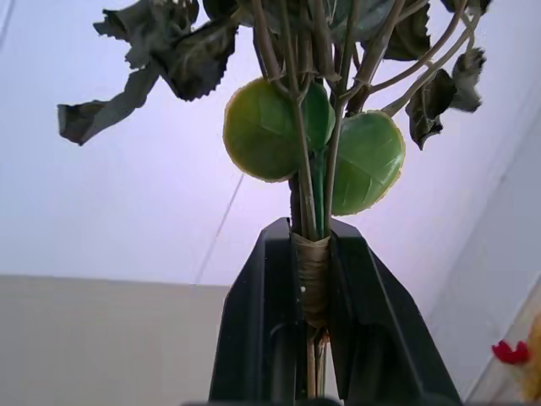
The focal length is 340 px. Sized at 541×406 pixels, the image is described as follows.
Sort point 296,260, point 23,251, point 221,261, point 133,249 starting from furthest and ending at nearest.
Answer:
1. point 221,261
2. point 133,249
3. point 23,251
4. point 296,260

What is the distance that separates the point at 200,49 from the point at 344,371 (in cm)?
8.9

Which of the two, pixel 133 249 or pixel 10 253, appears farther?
pixel 133 249

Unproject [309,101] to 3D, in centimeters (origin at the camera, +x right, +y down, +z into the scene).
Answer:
(0.9, -2.5, 8.0)

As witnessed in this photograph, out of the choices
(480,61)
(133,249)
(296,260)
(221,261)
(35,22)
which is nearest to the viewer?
(296,260)

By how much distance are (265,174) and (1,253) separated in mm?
497

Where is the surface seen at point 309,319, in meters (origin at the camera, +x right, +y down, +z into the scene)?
(0.010, 0.028, 0.082)

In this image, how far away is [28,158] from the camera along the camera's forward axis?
16.19 inches

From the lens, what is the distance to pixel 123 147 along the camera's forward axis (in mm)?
473

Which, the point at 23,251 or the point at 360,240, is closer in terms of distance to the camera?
the point at 360,240

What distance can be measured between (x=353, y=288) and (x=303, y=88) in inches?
1.84

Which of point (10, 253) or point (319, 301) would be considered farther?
point (10, 253)

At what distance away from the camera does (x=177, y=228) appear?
581mm

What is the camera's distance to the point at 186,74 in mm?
94

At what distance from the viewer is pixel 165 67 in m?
0.093

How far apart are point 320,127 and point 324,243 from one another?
0.093ft

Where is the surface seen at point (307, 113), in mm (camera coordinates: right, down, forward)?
(9, -22, 80)

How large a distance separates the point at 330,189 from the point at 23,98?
448 mm

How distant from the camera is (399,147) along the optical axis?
9.2 centimetres

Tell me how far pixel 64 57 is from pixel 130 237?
268mm

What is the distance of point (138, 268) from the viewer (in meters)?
0.560

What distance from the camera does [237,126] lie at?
0.282ft

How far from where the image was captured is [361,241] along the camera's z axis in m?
0.082
